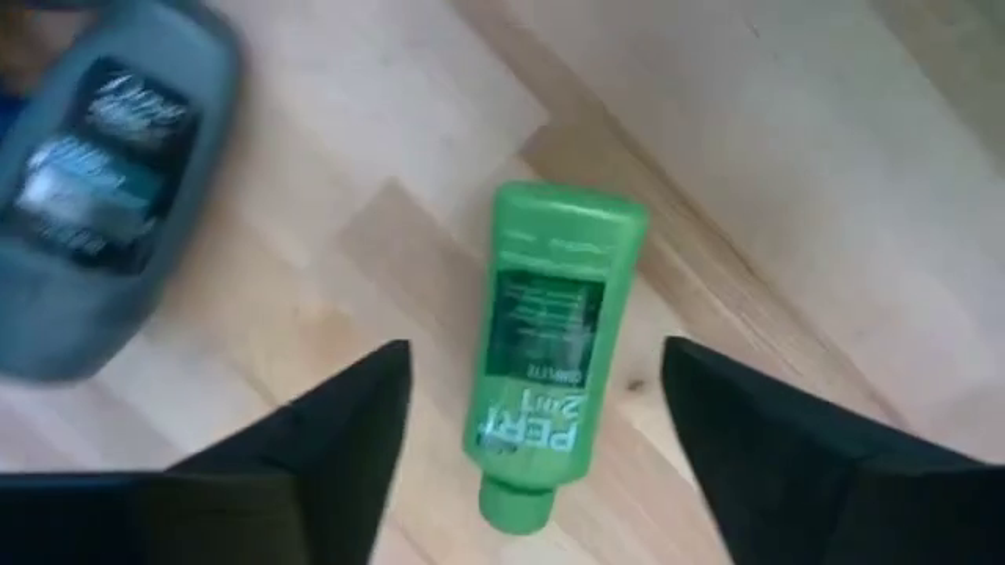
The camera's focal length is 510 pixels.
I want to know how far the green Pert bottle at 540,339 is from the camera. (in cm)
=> About 11.2 centimeters.
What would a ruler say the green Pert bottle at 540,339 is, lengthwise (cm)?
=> About 8.6 centimeters.
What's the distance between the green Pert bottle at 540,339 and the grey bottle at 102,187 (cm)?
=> About 11.4 centimeters.
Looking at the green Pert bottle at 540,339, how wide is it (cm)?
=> About 3.0 centimeters.
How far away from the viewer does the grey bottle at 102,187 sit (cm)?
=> About 12.6 centimeters.
